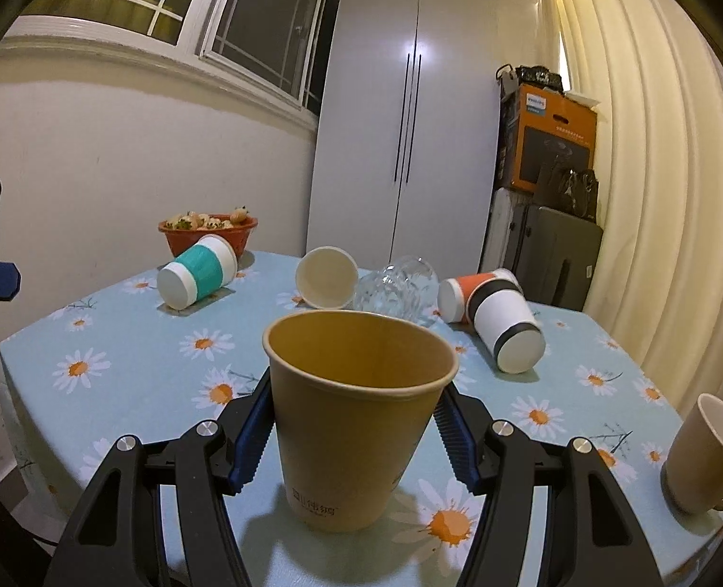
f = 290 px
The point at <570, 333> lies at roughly 37 centimetres from the camera.
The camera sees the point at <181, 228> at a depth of 38 centimetres.
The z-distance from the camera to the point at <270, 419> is 9 centimetres.
